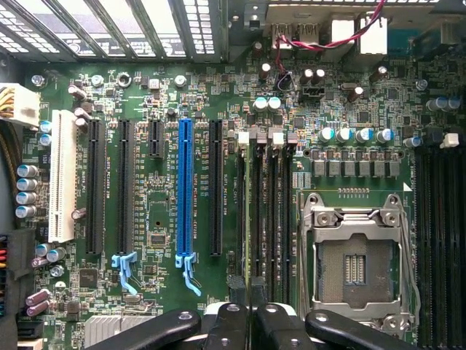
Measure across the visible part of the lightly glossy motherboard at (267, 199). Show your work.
Physical span ≈ 27.0 cm
Opposite edges: (24, 204), (414, 196)
Span in pixels = √((414 - 24)² + (204 - 196)²) = 390 px
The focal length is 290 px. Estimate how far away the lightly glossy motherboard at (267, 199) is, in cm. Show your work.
Distance = focal length · physical span / span in pixels = 290 · 27.0 / 390 = 20.1 cm
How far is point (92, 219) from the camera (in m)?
0.191
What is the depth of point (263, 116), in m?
0.202
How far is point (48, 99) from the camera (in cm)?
20.1
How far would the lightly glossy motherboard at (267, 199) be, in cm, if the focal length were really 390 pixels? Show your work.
Distance = focal length · physical span / span in pixels = 390 · 27.0 / 390 = 27.0 cm
